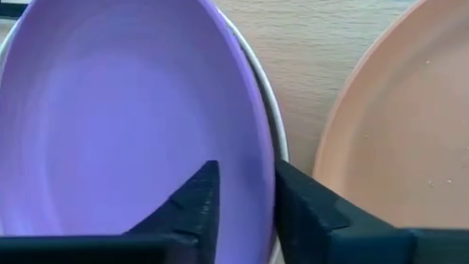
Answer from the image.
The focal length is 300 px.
Question: Quick sanity check: is the purple plate at [129, 101] closer than 200 millimetres to the end effector tips? Return a boolean.
Answer: true

Question: Tell me whether the beige plate at [411, 157] is above or below the gripper axis in the wrist view, and how far.
Answer: Jog 2 millimetres up.

Question: The beige plate at [411, 157], left of the hand or right of it?
Answer: Right, no doubt.

Question: How far in the gripper's pointing direction does the beige plate at [411, 157] lie beyond the fingertips?
Answer: About 8 millimetres.

